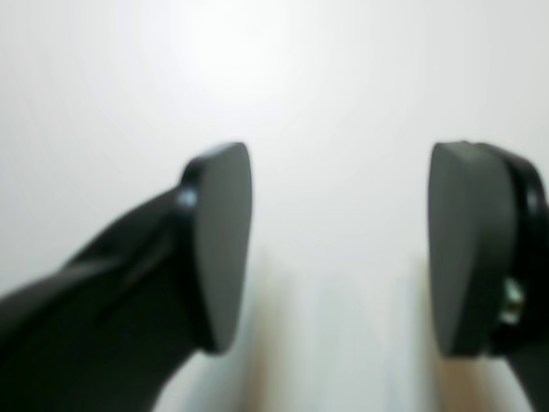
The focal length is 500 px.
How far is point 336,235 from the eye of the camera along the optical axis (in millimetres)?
150

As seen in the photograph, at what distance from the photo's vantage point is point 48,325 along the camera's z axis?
2.55 inches

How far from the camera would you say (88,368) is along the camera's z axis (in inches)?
2.82

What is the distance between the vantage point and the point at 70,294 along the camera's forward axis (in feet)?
0.229

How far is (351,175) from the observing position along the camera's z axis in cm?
15.3

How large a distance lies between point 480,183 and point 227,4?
11.7cm

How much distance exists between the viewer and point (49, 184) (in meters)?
0.160

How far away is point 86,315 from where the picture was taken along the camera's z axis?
7.1cm

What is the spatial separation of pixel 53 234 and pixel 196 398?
63 mm

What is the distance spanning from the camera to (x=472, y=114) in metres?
0.153

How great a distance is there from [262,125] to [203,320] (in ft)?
0.261

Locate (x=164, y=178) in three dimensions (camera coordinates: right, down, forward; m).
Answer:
(-0.032, -0.008, 0.157)

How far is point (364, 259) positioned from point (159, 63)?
88 millimetres

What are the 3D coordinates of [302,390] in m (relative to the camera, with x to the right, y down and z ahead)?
(0.008, 0.052, 0.143)

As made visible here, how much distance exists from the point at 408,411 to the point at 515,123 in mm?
94

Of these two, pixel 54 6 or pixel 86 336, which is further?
pixel 54 6

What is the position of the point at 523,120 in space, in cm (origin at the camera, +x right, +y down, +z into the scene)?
(8.0, -2.7, 15.1)

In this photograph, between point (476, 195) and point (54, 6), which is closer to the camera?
point (476, 195)

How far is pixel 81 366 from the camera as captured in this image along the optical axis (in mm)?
70

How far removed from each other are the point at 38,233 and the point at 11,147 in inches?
1.10

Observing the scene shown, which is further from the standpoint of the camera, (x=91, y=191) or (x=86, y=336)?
(x=91, y=191)
